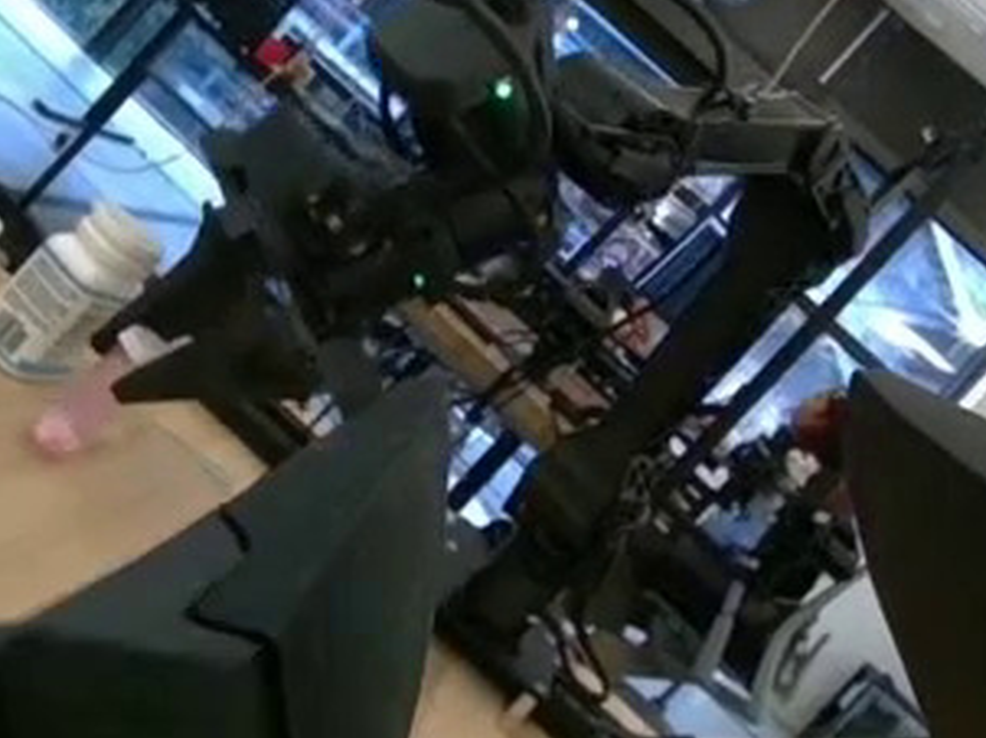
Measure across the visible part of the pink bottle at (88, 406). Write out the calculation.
Real size ≈ 6.6 cm
Opposite edges: (49, 454), (151, 332)
Size in the image = √((151 − 49)² + (454 − 332)²) = 159 px
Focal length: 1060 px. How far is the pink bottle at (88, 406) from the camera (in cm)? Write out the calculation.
Distance = focal length × real size ÷ size in the image = 1060 × 6.6 ÷ 159 = 44.0 cm
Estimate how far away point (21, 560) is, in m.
0.373
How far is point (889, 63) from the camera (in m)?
4.360
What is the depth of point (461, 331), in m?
2.099
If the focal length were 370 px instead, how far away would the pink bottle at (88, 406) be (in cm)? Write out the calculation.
Distance = focal length × real size ÷ size in the image = 370 × 6.6 ÷ 159 = 15.4 cm
